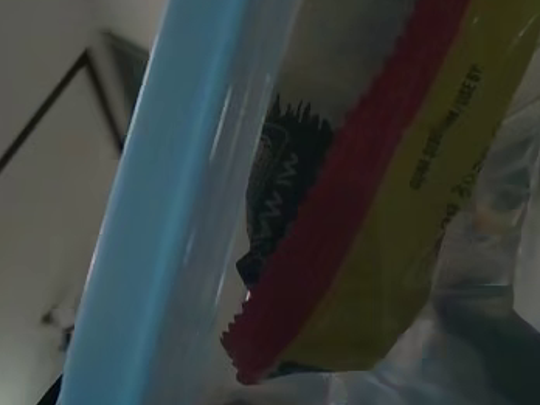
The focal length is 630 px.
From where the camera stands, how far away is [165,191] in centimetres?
6.3

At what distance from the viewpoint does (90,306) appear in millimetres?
64

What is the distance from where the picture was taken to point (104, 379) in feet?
0.206

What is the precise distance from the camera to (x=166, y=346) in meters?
0.064

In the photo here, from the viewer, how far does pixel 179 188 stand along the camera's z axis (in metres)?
0.063

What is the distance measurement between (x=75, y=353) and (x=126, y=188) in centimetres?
1.8

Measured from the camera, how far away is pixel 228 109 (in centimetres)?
6.4

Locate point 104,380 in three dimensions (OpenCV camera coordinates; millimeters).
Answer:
(-17, 18, 63)

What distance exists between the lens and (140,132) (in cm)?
6.3

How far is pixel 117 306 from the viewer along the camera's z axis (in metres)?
0.063

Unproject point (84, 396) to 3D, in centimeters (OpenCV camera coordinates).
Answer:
(-1.9, 2.0, 6.3)

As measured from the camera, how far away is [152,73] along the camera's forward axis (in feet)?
0.206

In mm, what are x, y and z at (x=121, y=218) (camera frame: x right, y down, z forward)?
(-15, 2, 63)
